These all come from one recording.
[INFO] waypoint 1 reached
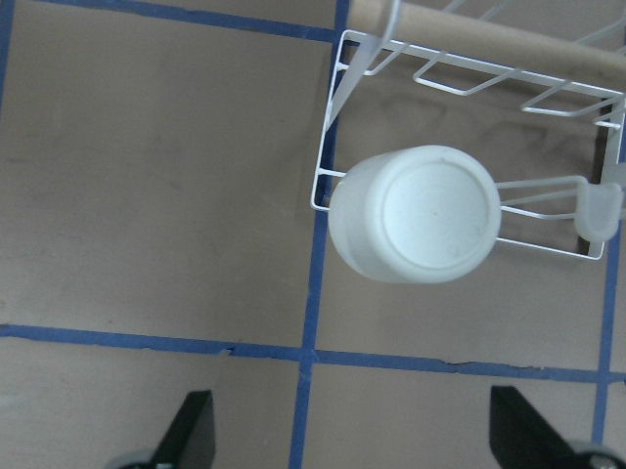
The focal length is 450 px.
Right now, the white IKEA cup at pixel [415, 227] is 7.1 centimeters from the gripper tips.
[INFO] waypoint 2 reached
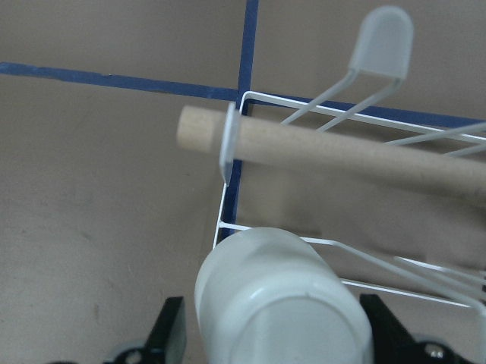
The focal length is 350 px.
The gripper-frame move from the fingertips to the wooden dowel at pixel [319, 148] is 1.1 centimeters right, 7.3 centimeters up and 4.8 centimeters back.
